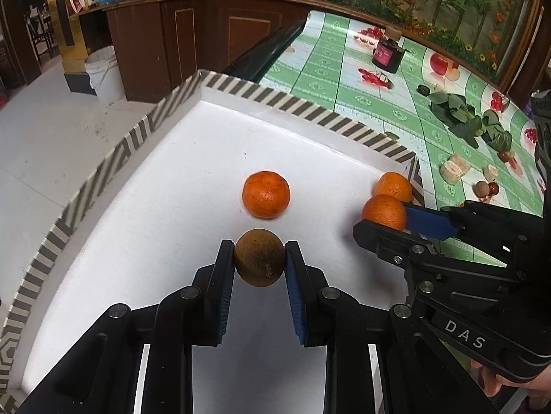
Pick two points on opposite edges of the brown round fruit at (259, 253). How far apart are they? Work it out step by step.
Real size ~ 2.9 cm
Endpoints: (259, 228), (259, 287)
Size in the image = 287 - 228 = 59 px
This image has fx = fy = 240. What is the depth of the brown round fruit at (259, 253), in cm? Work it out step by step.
Distance = focal length * real size / size in the image = 240 * 2.9 / 59 = 11.8 cm
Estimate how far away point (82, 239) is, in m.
0.127
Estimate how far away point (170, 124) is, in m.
0.194
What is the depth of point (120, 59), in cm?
116.9
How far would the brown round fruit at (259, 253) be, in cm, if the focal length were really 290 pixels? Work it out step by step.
Distance = focal length * real size / size in the image = 290 * 2.9 / 59 = 14.3 cm
